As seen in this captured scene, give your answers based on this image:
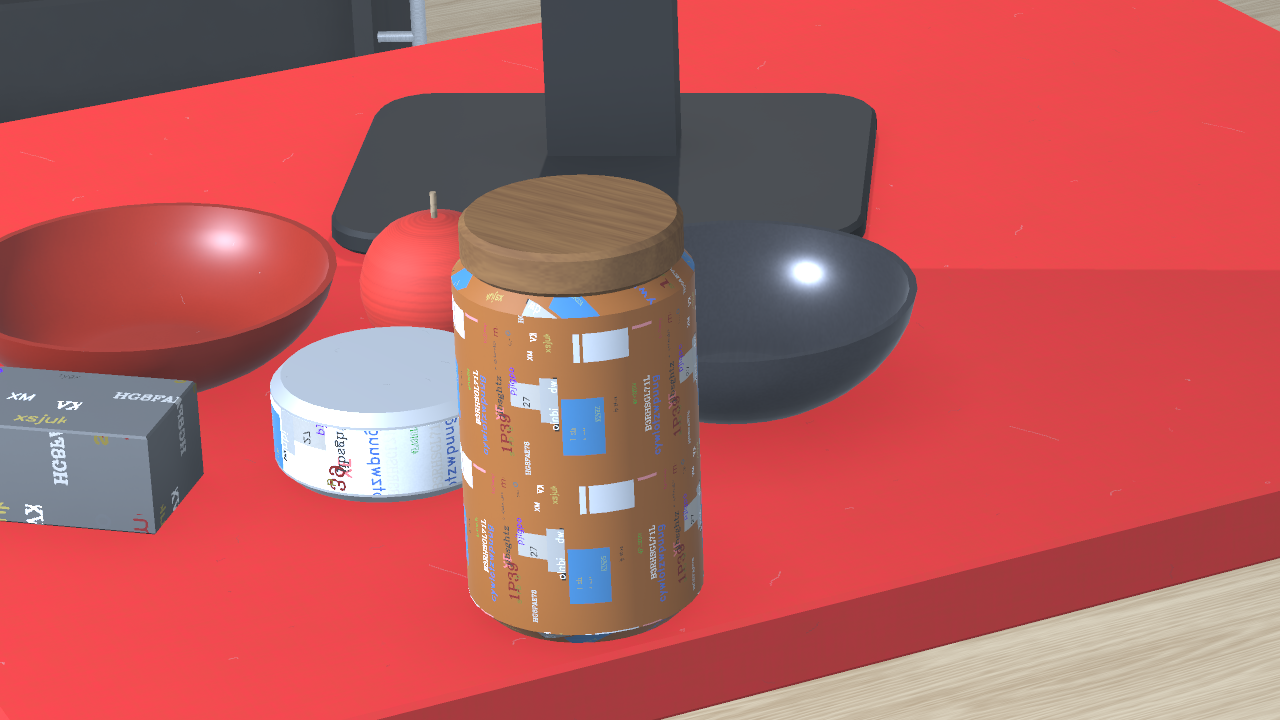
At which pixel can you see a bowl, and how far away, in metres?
[160,291], 1.621 metres

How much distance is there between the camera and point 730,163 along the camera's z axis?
1.73 meters

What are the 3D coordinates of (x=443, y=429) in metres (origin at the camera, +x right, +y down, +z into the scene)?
(-0.069, 0.025, 1.451)

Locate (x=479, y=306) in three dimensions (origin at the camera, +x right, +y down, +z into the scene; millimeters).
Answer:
(-51, -17, 1317)

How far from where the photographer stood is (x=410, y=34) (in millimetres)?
2990

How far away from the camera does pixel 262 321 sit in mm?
1595

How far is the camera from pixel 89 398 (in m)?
1.46

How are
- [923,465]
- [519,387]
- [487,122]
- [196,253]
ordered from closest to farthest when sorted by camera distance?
[519,387]
[923,465]
[196,253]
[487,122]

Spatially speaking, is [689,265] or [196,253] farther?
[196,253]

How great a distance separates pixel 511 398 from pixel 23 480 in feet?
0.71

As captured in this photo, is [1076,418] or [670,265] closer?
[670,265]

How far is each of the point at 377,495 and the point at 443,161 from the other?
31.5 cm

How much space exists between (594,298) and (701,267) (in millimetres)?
278

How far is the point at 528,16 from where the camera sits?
4299 millimetres

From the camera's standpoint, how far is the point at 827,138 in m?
1.75

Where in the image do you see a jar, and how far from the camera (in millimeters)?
[578,407], 1317 millimeters

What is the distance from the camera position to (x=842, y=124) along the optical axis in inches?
69.53

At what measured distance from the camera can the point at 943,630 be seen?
1.41 metres

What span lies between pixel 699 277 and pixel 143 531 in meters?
0.26
